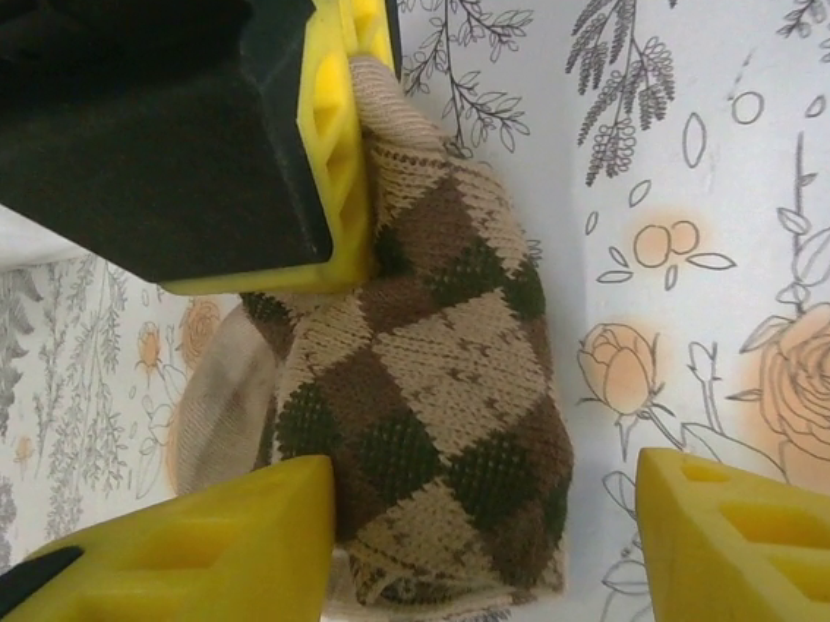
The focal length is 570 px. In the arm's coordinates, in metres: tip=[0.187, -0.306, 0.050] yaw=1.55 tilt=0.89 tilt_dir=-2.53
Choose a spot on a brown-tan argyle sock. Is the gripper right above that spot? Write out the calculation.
Brown-tan argyle sock: at (415, 376)
Where the gripper would land: (481, 480)
Gap right in the picture ≈ -0.008 m
Gap up in the picture ≈ 0.017 m
Picture right, in the arm's axes = (cos(yaw), sin(yaw)) = (cos(1.55), sin(1.55)) = (0.021, 1.000)
Picture up, in the arm's axes = (-sin(yaw), cos(yaw)) = (-1.000, 0.021)
Move = gap right × picture right + gap up × picture up = -0.008 × (0.021, 1.000) + 0.017 × (-1.000, 0.021) = (-0.017, -0.008) m
New position = tip + move = (0.187, -0.306) + (-0.017, -0.008) = (0.170, -0.314) m
Length of the move = √((-0.017)² + (-0.008)²) = 0.019 m
Lined up (within 0.02 m)? 0.019 < 0.02, so yes
